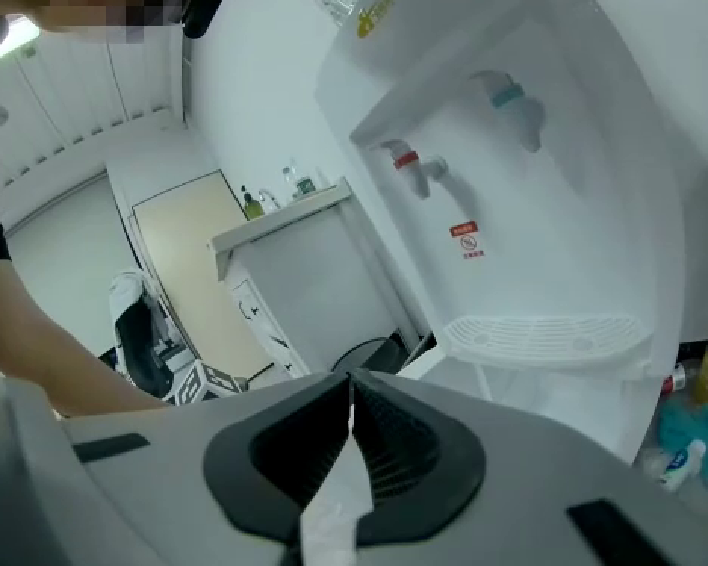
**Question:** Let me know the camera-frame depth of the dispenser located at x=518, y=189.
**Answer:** Approximately 17.4 cm.

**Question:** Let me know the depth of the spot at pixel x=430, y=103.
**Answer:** Approximately 18.4 cm.

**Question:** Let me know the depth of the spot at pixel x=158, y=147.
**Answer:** Approximately 158.1 cm.

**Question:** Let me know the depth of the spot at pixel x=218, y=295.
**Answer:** Approximately 167.2 cm.

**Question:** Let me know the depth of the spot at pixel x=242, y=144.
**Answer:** Approximately 118.8 cm.

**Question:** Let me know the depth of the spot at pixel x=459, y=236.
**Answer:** Approximately 24.9 cm.

